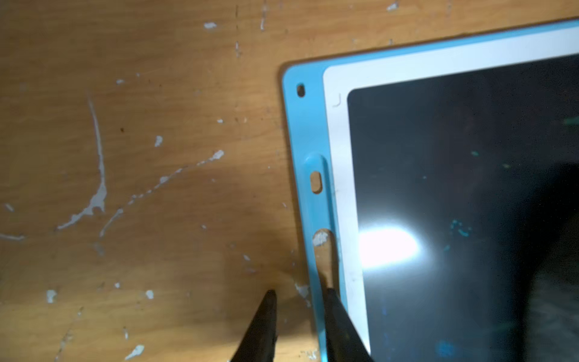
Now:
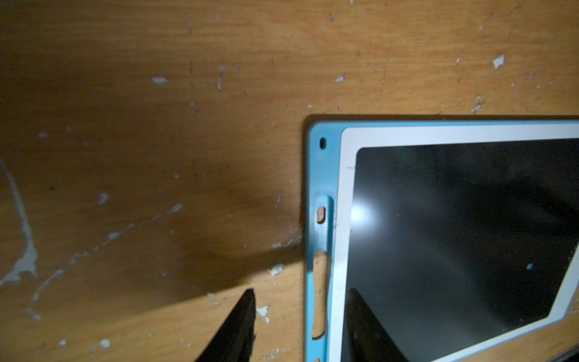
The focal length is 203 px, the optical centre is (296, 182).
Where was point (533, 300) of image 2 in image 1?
out of view
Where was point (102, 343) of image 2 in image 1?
[147, 294]
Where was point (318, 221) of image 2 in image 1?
moved
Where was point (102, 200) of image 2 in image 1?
[157, 143]
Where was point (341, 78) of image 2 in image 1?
[394, 5]
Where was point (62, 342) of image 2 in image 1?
[117, 285]
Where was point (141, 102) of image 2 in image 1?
[194, 47]
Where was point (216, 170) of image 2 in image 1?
[256, 115]
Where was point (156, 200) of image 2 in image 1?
[201, 145]
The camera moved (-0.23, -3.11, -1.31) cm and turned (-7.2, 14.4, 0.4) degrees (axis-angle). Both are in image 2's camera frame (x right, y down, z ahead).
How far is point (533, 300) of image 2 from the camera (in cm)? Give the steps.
In image 1: out of view, so can't triangulate
Estimated depth ≈ 19.0 cm
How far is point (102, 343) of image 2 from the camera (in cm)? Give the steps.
In image 1: (147, 294)
Lens distortion: small, but non-square pixels can throw off triangulation
Estimated depth ≈ 9.4 cm
